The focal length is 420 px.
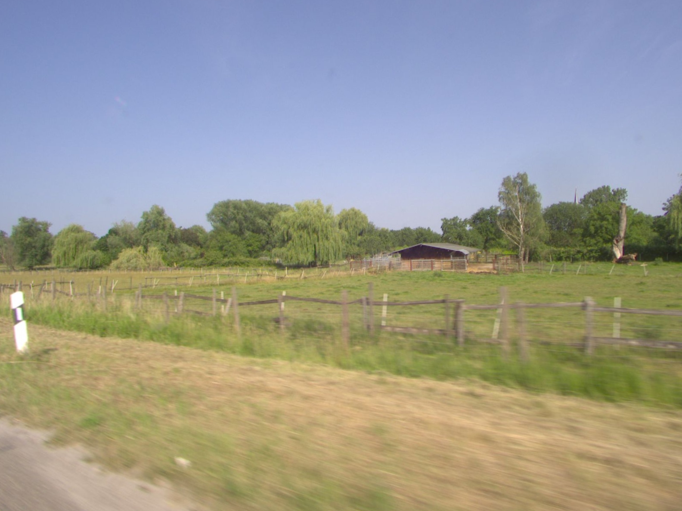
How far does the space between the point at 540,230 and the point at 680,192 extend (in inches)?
731

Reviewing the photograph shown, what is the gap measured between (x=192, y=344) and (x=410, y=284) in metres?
35.3

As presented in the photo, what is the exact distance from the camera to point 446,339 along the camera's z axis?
1007cm

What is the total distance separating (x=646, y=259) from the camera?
59386 mm

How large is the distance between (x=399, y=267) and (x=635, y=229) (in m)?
48.5

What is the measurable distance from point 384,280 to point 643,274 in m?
28.4

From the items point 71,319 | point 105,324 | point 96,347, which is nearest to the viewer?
point 96,347

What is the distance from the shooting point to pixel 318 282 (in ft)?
159

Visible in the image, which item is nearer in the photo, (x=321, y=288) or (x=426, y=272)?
(x=321, y=288)

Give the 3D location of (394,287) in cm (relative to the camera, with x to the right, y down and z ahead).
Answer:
(530, 298, 4098)

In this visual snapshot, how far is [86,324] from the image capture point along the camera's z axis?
12831 mm

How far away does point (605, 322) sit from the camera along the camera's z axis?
51.5 feet

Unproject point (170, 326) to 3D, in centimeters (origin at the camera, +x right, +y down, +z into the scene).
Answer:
(-421, 171, 1078)

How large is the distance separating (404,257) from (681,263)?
123ft

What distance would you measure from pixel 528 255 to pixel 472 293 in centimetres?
3705

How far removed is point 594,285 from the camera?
3538 cm

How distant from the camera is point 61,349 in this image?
7.89 meters

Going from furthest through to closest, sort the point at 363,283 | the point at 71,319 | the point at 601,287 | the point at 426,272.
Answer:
1. the point at 426,272
2. the point at 363,283
3. the point at 601,287
4. the point at 71,319

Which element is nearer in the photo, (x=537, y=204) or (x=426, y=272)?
(x=426, y=272)

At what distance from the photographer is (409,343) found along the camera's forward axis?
10.9 meters

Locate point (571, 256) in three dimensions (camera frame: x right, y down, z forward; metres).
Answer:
(36.44, 0.15, 64.45)

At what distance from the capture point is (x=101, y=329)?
39.5 feet
